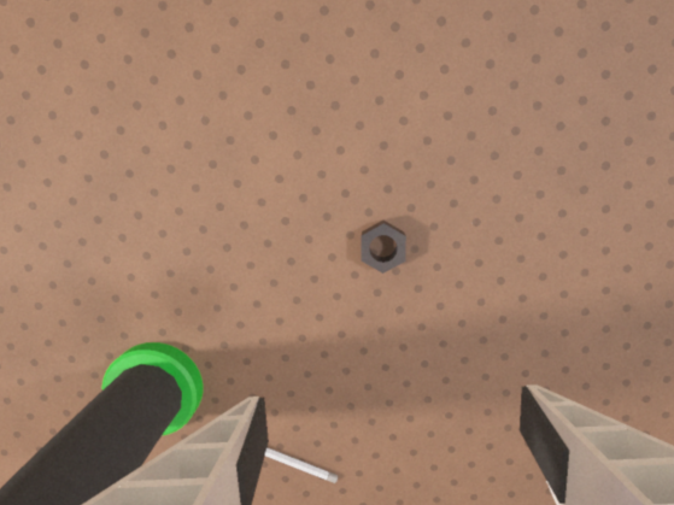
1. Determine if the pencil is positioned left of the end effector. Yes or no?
yes
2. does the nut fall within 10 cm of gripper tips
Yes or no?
no
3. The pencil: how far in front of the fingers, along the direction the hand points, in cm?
The forward offset of the pencil from the gripper's fingertips along the tool axis is 25.1 cm.
